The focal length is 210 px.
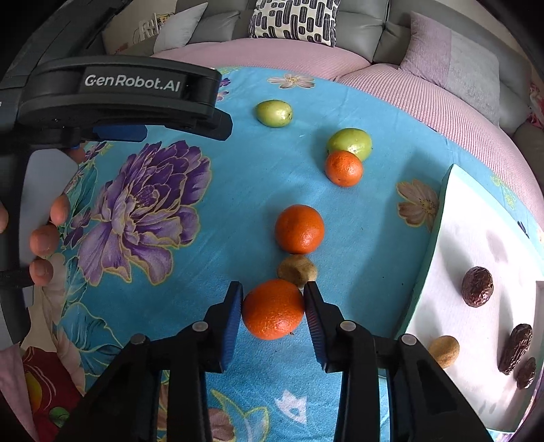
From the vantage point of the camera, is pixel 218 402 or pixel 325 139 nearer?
pixel 218 402

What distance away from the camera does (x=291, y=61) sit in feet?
1.32

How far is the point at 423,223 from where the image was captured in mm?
160

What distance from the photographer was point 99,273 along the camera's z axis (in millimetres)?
146

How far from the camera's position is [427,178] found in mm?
187

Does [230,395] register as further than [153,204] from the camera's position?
No

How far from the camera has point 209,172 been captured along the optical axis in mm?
195

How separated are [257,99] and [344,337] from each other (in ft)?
1.05

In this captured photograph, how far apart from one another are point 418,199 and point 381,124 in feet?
0.43

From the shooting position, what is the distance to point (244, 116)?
0.816 feet

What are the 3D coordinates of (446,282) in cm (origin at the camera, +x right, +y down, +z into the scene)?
(15.0, 4.1, 12.7)

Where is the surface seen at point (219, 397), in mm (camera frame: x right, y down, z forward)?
(-34, 107, 103)

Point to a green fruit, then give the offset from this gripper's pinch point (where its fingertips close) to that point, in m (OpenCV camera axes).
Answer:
(350, 143), offset (0.076, -0.124, 0.048)

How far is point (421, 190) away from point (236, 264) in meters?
0.20

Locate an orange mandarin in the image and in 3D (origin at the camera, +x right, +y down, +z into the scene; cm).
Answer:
(273, 309), at (0.2, 4.1, 10.7)

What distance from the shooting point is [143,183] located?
0.639 feet

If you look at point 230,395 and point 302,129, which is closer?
point 230,395

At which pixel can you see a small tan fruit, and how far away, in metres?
[296, 270], 0.129 metres

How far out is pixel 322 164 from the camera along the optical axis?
0.20 meters

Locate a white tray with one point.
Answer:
(469, 238)

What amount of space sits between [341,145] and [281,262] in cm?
12.7
